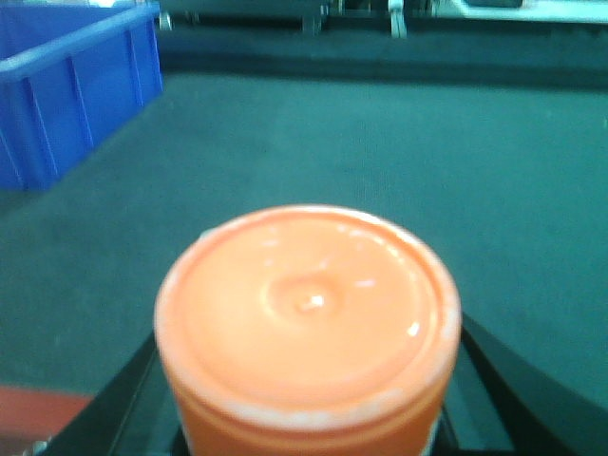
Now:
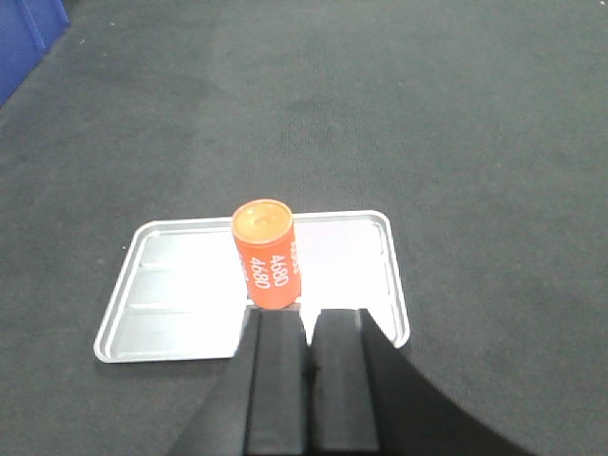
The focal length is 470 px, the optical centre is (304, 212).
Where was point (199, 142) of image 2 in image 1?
[257, 184]
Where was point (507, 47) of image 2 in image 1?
[520, 147]
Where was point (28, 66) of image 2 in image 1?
[129, 116]
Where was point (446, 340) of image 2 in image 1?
hidden
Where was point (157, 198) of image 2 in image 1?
[219, 217]
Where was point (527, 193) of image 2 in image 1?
[522, 250]
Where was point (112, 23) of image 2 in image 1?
[197, 95]
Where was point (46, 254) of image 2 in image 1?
[129, 243]
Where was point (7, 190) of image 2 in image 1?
[103, 198]
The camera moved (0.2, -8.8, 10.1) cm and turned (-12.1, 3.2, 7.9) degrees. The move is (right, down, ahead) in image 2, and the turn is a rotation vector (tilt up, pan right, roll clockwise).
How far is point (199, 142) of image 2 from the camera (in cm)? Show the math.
In image 1: (257, 184)
Lens distortion: small
Without the rotation = (257, 184) rotated by (12.1, -3.2, -7.9) degrees = (218, 90)
Parallax in y = 90 − 142 = -52 px
Pixels from centre = 90 − 212 = -122 px
Depth = (focal length × move down − pixels from centre × move ahead) / parallax = (470 × (-8.8) − (-122) × 10.1) / (-52) = (-4136 − (-1232.2)) / (-52) = -2903.8 / (-52) = 55.8 cm
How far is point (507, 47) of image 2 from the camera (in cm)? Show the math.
In image 1: (520, 147)
Lens distortion: small
Without the rotation = (520, 147) rotated by (12.1, -3.2, -7.9) degrees = (483, 15)
Parallax in y = 15 − 47 = -32 px
Pixels from centre = 15 − 212 = -197 px
Depth = (focal length × move down − pixels from centre × move ahead) / parallax = (470 × (-8.8) − (-197) × 10.1) / (-32) = (-4136 − (-1989.7)) / (-32) = -2146.3 / (-32) = 67.1 cm
